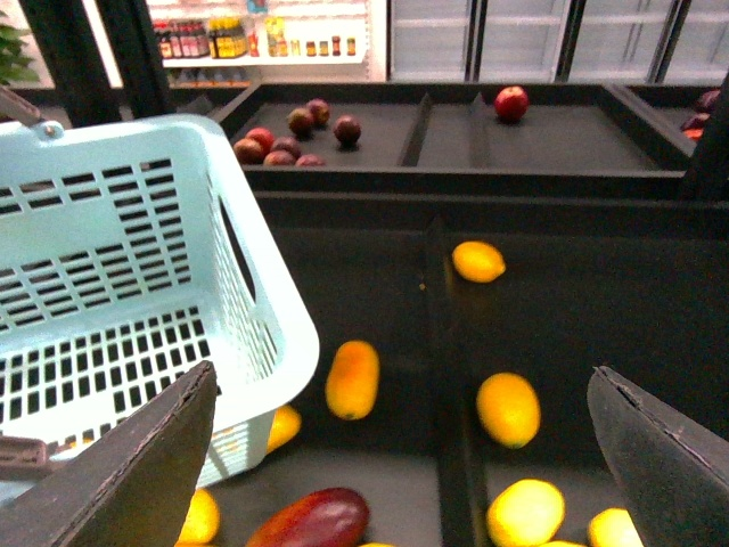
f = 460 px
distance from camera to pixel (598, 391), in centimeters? Looks like 9.7 cm.
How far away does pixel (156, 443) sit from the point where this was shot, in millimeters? Roughly 75 mm.
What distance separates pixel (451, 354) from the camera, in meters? It's 0.570 m away.
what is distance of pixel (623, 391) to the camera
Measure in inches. Pixel (623, 391) sits about 3.5 in away.
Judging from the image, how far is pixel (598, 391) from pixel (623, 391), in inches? I'd say 0.4 in.
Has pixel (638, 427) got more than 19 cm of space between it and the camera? no
